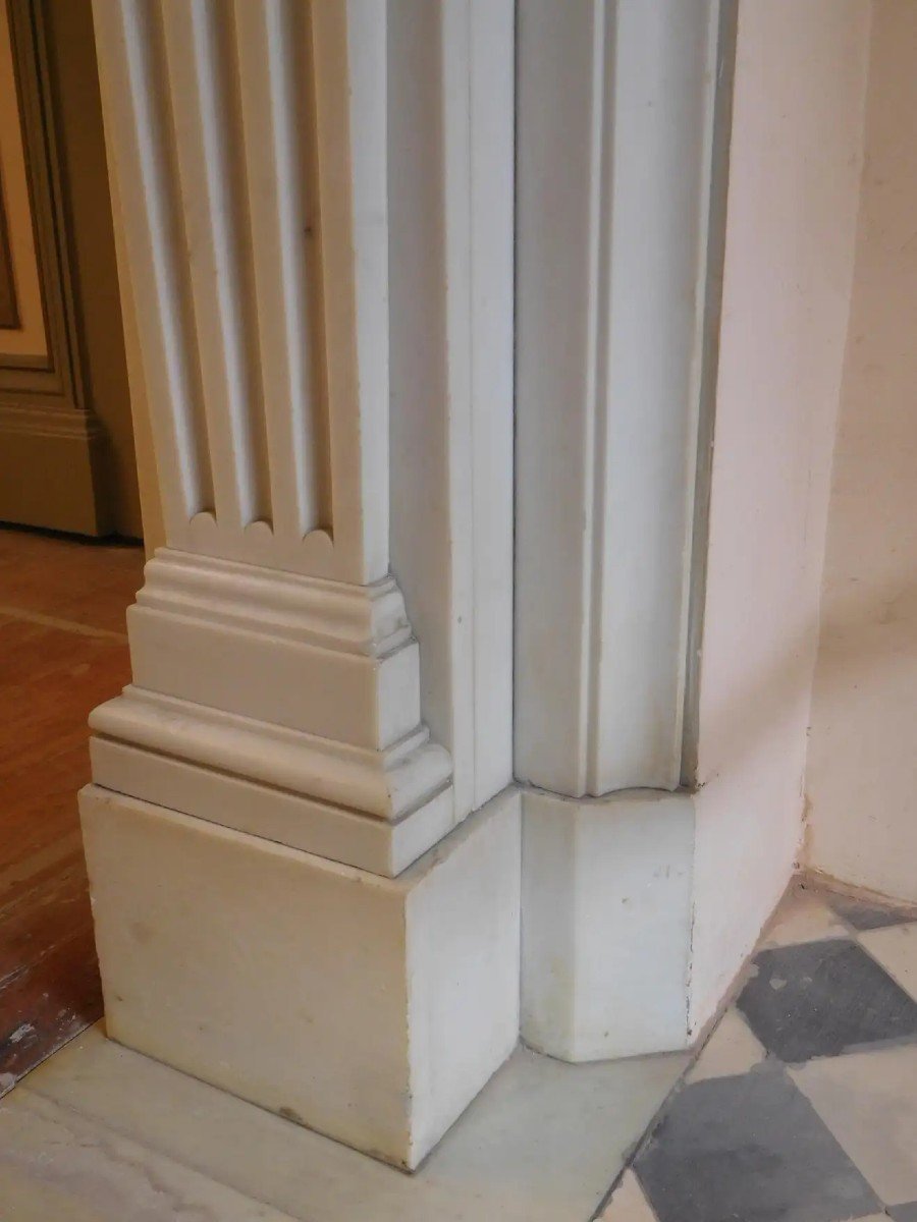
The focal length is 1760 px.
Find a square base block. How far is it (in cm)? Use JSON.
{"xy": [312, 969], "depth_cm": 133.9}
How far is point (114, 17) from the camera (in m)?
1.238
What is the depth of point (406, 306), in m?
1.252
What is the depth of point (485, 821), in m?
1.369
